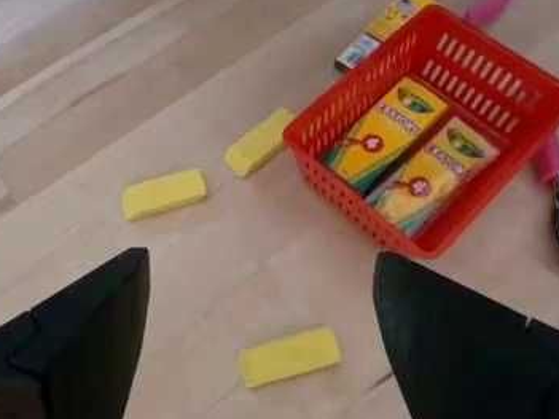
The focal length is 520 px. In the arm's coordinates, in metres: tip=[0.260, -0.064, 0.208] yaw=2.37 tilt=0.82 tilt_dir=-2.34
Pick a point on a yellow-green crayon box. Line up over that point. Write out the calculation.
Yellow-green crayon box: pixel (406, 112)
Where the gripper would land: (232, 384)
Offset right in the image ≈ 0.127 m
Offset up in the image ≈ 0.178 m
Image right, in the arm's axes = (cos(yaw), sin(yaw)) = (cos(2.37), sin(2.37)) = (-0.717, 0.697)
Image up, in the arm's axes = (-sin(yaw), cos(yaw)) = (-0.697, -0.717)
Move = offset right * image right + offset up * image up = 0.127 * (-0.717, 0.697) + 0.178 * (-0.697, -0.717) = (-0.215, -0.039) m
Goal = tip + move = (0.260, -0.064) + (-0.215, -0.039) = (0.045, -0.103) m
Length of the move = sqrt((-0.215)^2 + (-0.039)^2) = 0.219 m
Lined up before the move (within 0.02 m)? 0.219 >= 0.02, so no
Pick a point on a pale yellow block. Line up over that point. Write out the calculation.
Pale yellow block: pixel (177, 190)
Where the gripper would land: (232, 384)
Offset right in the image ≈ -0.035 m
Offset up in the image ≈ 0.125 m
Image right, in the arm's axes = (cos(yaw), sin(yaw)) = (cos(2.37), sin(2.37)) = (-0.717, 0.697)
Image up, in the arm's axes = (-sin(yaw), cos(yaw)) = (-0.697, -0.717)
Move = offset right * image right + offset up * image up = -0.035 * (-0.717, 0.697) + 0.125 * (-0.697, -0.717) = (-0.062, -0.114) m
Goal = tip + move = (0.260, -0.064) + (-0.062, -0.114) = (0.198, -0.178) m
Length of the move = sqrt((-0.062)^2 + (-0.114)^2) = 0.130 m
Lined up before the move (within 0.02 m)? 0.130 >= 0.02, so no
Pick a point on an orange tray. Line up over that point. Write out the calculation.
Orange tray: pixel (502, 94)
Where the gripper would land: (232, 384)
Offset right in the image ≈ 0.186 m
Offset up in the image ≈ 0.178 m
Image right, in the arm's axes = (cos(yaw), sin(yaw)) = (cos(2.37), sin(2.37)) = (-0.717, 0.697)
Image up, in the arm's axes = (-sin(yaw), cos(yaw)) = (-0.697, -0.717)
Move = offset right * image right + offset up * image up = 0.186 * (-0.717, 0.697) + 0.178 * (-0.697, -0.717) = (-0.257, 0.002) m
Goal = tip + move = (0.260, -0.064) + (-0.257, 0.002) = (0.003, -0.062) m
Length of the move = sqrt((-0.257)^2 + 0.002^2) = 0.257 m
Lined up before the move (within 0.02 m)? 0.257 >= 0.02, so no
